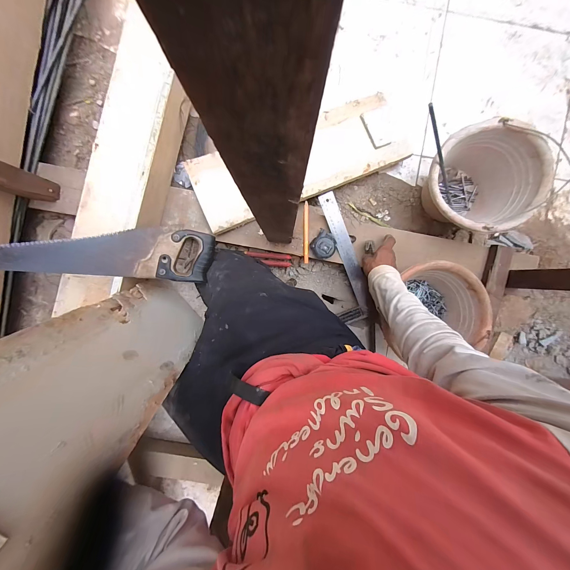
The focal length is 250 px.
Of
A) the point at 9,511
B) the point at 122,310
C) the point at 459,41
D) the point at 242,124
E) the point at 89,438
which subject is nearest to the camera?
the point at 242,124

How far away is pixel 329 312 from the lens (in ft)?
1.61

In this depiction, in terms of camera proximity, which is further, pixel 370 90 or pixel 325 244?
pixel 370 90

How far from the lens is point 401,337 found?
1.470 feet

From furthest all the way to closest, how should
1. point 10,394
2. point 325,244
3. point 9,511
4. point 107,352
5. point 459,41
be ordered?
point 459,41 > point 325,244 > point 107,352 > point 10,394 > point 9,511

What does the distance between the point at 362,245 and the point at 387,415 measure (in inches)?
19.52

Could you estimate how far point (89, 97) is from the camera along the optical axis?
67.4cm

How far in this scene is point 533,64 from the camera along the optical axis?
693mm

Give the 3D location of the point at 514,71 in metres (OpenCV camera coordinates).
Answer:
(0.647, -0.602, 0.692)

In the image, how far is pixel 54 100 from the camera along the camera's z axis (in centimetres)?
62.3

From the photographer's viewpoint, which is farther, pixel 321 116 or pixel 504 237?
pixel 504 237

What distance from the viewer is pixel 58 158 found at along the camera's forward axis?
2.215ft

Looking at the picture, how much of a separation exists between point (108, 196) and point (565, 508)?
864mm

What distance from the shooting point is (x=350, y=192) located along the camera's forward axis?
2.334 feet

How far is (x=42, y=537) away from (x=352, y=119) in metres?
0.89

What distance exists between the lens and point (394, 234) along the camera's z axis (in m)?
0.64

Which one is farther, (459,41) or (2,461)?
(459,41)

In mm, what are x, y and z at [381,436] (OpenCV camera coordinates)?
(84, 131, 212)

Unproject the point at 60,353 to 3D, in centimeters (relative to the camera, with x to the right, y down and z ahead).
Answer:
(-29.7, 9.0, 32.5)

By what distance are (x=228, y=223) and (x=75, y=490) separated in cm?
51.5

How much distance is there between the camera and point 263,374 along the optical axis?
1.298ft

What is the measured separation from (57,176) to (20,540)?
74.3cm

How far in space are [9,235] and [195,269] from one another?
1.568 ft
